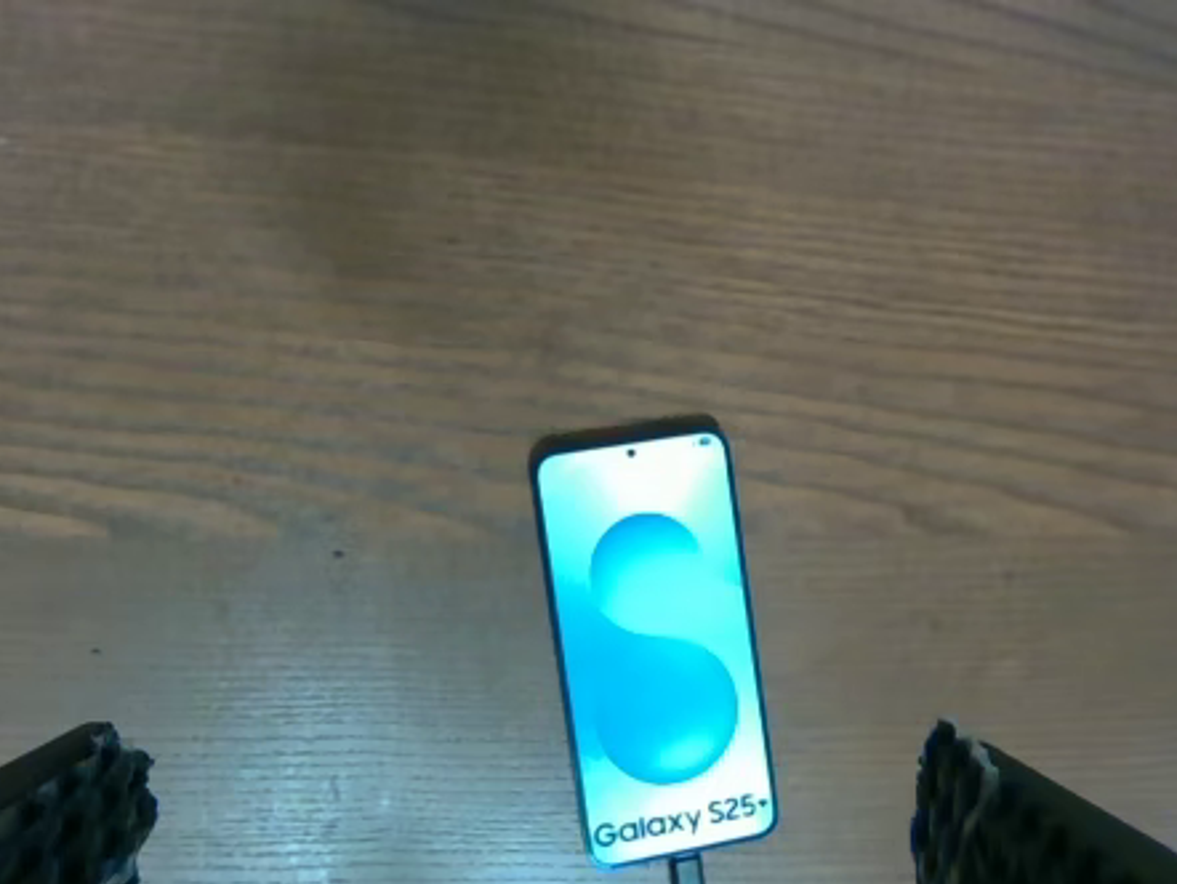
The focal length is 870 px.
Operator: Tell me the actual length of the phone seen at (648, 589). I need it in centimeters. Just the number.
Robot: 16
